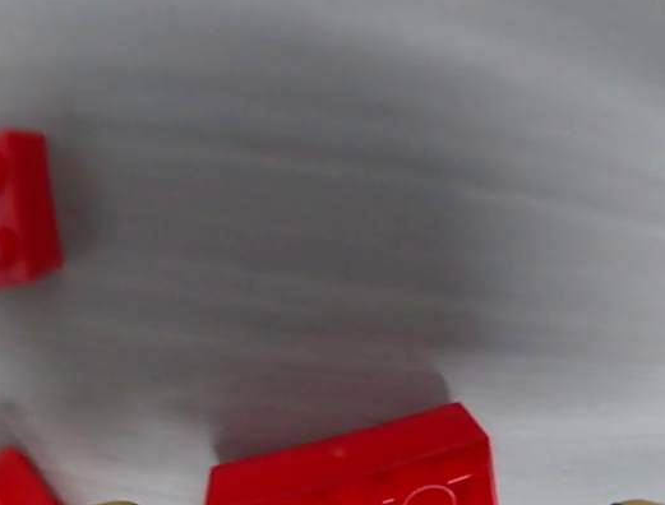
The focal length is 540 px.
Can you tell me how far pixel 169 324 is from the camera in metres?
0.115

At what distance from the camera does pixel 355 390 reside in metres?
0.122

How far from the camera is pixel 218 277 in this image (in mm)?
115

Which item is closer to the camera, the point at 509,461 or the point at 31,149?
the point at 31,149

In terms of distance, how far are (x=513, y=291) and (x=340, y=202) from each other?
0.047 meters

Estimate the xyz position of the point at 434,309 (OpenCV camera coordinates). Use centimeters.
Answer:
(2.3, 1.3, 12.2)

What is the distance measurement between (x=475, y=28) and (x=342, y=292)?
6.9 centimetres

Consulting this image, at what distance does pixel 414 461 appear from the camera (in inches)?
4.07

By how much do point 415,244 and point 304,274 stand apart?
2.6 cm

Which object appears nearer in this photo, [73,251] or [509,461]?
[73,251]

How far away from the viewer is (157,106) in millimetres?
109

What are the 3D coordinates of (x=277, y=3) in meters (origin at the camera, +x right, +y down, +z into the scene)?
(-0.012, -0.055, 0.109)

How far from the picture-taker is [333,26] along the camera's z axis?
0.365 feet

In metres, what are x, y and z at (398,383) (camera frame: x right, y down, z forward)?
(0.016, 0.031, 0.124)

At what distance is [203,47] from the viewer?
0.108 metres

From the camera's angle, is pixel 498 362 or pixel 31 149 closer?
pixel 31 149

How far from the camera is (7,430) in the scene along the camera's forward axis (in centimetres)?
11.3

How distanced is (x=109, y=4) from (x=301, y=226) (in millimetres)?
69

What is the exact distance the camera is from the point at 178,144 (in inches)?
4.35

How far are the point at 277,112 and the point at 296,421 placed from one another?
7.0 cm

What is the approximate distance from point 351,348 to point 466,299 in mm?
29
